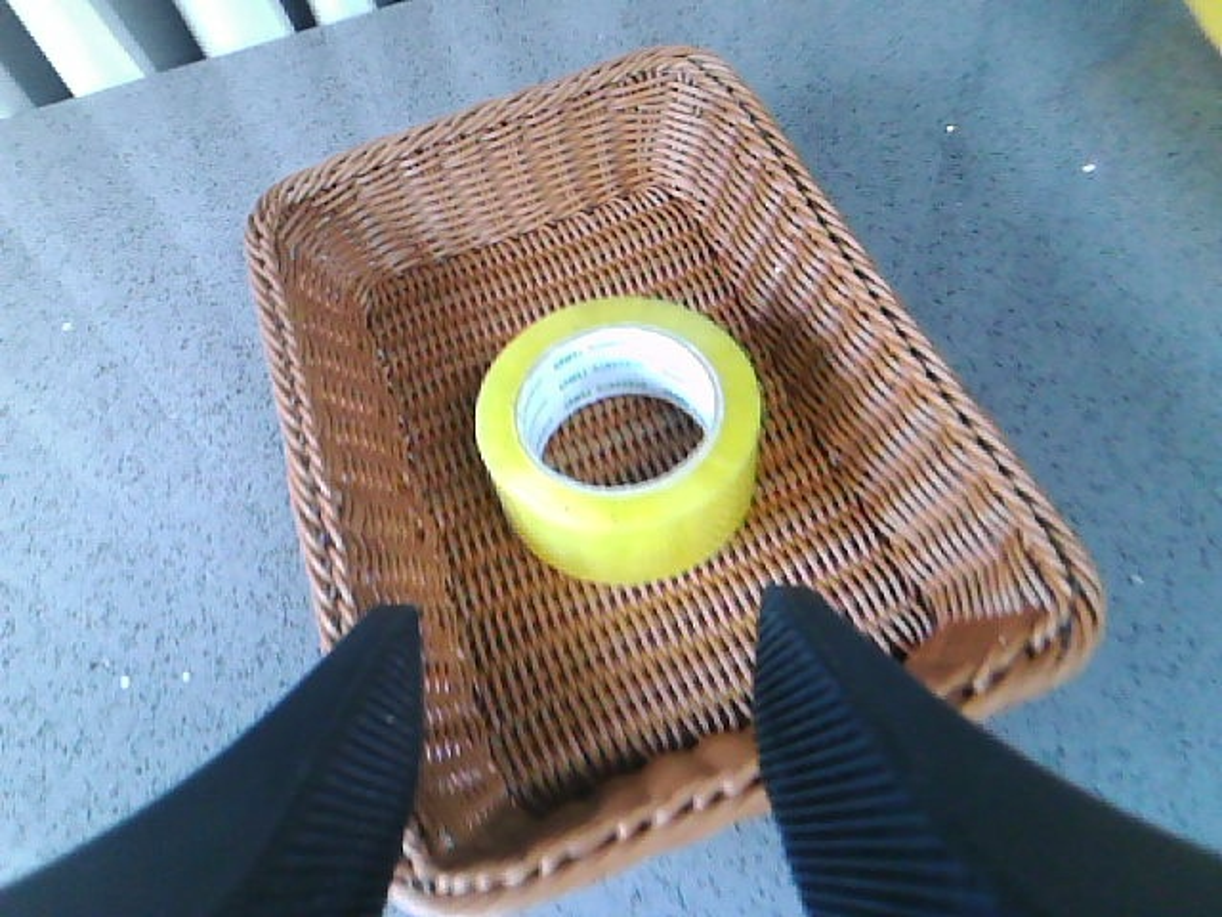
- Would the tape make it through a 2.6 in-wide passage?
- No
